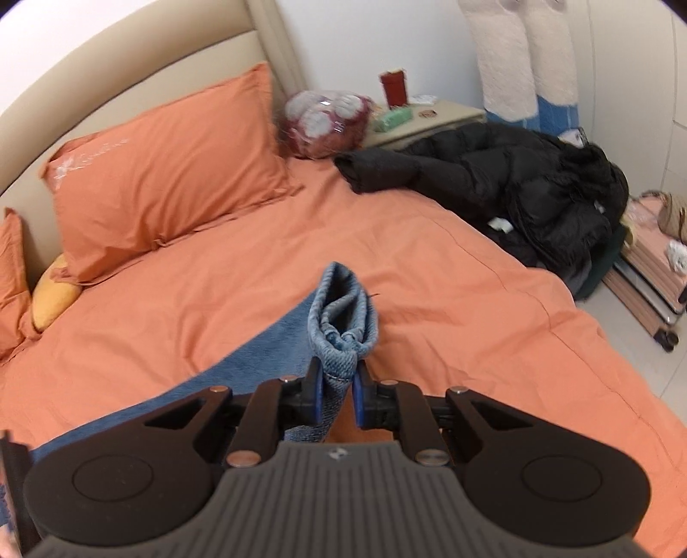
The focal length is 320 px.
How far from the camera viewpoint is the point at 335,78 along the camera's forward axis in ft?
2.849

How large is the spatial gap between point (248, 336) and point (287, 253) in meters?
0.151

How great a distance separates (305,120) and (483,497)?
29.36 inches

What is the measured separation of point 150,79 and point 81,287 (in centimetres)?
60.2

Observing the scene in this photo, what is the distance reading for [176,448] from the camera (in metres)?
0.054

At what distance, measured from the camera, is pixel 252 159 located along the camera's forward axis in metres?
0.623

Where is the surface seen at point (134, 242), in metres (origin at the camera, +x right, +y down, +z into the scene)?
(-0.476, -0.106, 0.617)

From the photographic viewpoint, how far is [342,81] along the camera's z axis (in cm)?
88.4

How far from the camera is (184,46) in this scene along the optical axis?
2.062 feet

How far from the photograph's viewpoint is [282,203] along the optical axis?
618 millimetres

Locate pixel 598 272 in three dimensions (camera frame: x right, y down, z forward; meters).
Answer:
(0.675, -0.043, 0.656)

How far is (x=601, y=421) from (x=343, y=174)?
1.880 feet

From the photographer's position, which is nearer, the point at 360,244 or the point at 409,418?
the point at 409,418

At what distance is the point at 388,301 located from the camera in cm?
35.2

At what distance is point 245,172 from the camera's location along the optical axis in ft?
2.037

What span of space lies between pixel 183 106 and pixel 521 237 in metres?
0.836

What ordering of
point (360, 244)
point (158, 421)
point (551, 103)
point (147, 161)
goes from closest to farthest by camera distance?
1. point (158, 421)
2. point (360, 244)
3. point (147, 161)
4. point (551, 103)

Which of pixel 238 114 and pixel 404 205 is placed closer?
pixel 404 205

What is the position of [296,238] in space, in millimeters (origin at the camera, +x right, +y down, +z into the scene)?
(-74, -80, 504)

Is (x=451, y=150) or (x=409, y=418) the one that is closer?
(x=409, y=418)

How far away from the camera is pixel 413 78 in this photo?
965 mm

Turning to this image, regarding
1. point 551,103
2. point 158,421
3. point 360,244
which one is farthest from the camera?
point 551,103

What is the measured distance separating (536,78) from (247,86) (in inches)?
38.45
